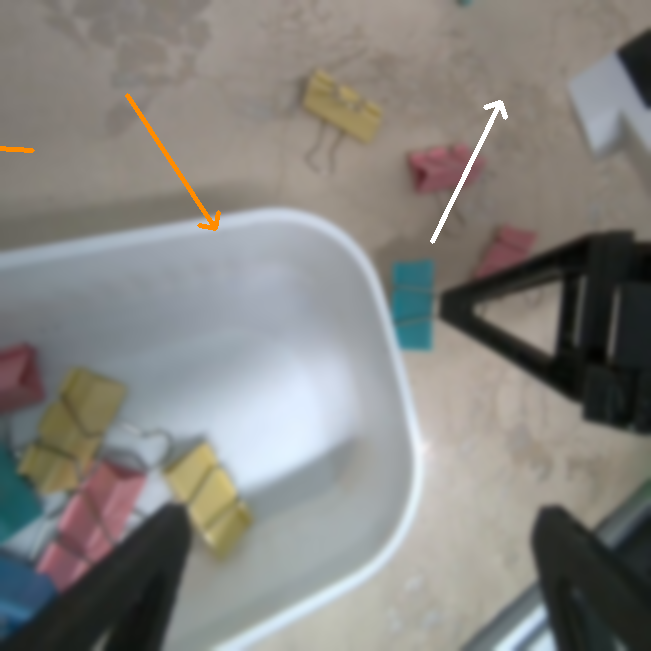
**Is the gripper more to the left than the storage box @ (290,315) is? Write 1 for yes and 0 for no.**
0

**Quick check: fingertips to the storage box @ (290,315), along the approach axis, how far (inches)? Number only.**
5.3

